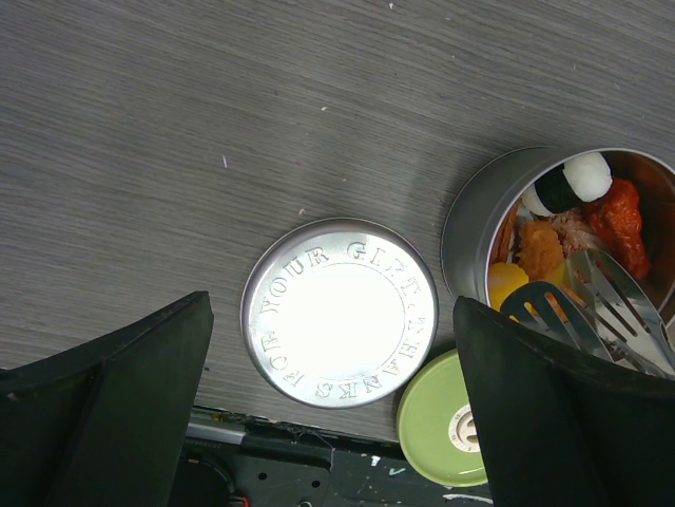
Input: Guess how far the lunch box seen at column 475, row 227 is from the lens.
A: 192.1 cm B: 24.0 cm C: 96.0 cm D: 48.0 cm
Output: B
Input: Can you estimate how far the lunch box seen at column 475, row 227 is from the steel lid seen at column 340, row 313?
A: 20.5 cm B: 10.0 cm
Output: B
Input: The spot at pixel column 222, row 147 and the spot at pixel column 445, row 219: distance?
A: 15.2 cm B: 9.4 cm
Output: A
